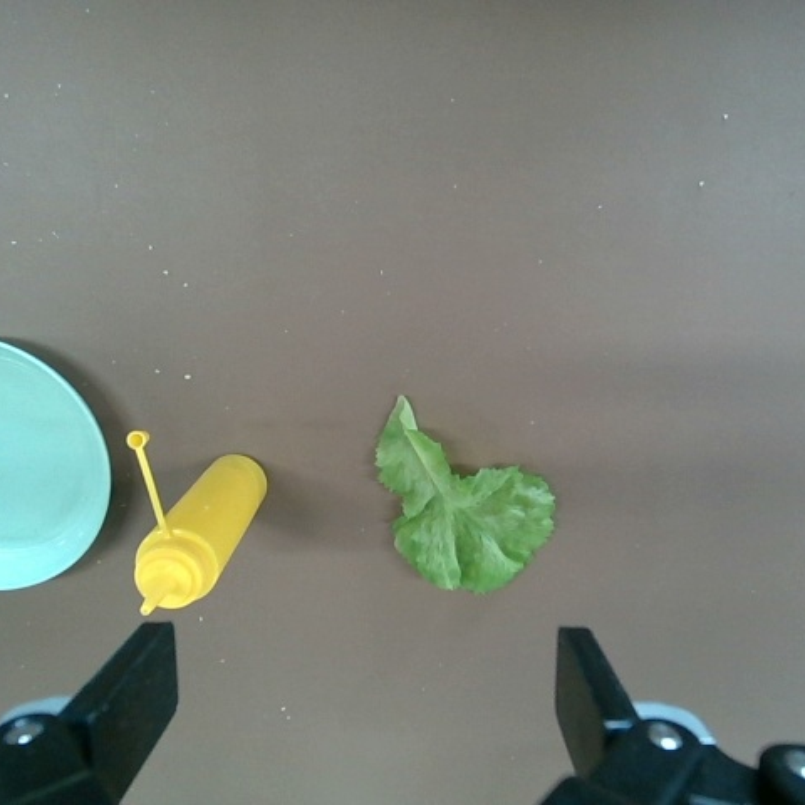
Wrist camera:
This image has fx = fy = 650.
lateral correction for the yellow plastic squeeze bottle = left
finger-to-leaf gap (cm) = 34.7
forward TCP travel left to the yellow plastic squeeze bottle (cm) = 18.9
